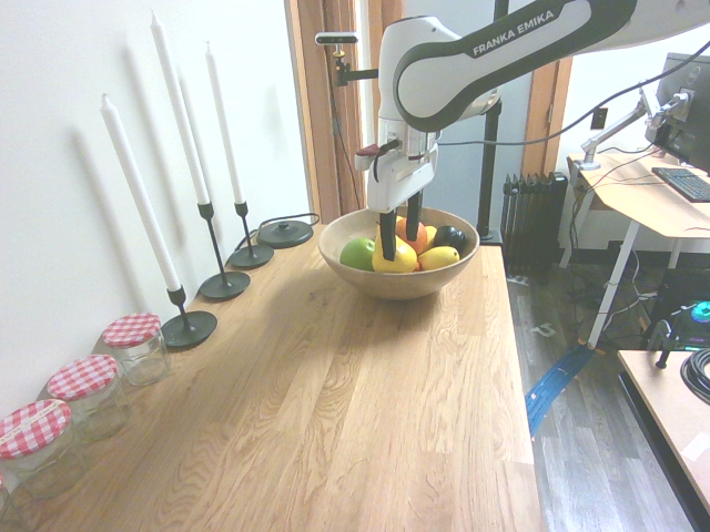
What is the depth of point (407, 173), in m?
0.680
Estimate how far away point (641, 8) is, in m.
0.406
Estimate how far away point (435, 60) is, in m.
0.487
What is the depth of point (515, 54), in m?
0.451
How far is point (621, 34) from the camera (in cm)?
42.3
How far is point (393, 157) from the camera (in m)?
0.628
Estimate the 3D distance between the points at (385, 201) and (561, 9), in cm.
30.2
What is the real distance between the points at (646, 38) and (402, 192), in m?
0.340
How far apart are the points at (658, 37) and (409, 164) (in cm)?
33.4
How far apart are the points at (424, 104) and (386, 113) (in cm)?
14.0
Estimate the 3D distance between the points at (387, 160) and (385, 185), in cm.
3.6
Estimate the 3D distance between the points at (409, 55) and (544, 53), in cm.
14.6
